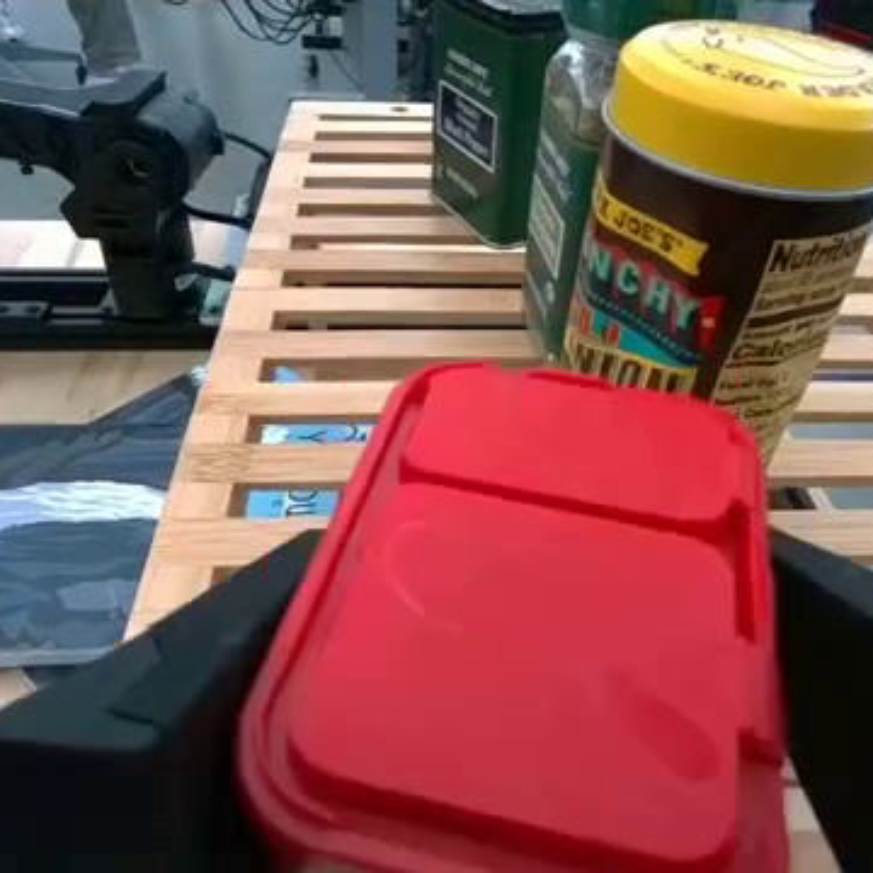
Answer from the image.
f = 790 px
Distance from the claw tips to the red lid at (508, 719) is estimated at 43mm.
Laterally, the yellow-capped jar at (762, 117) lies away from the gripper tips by 34mm right.
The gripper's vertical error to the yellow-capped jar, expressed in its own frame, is 59mm up.
